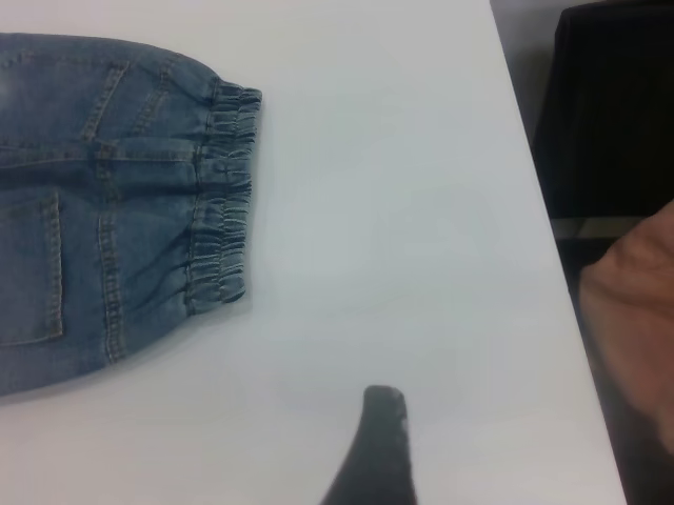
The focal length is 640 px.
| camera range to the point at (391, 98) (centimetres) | 58.8 |
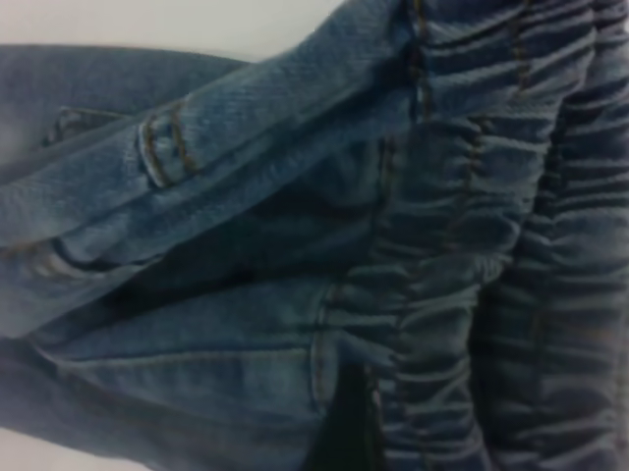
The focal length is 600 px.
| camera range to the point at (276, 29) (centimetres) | 26.5 |
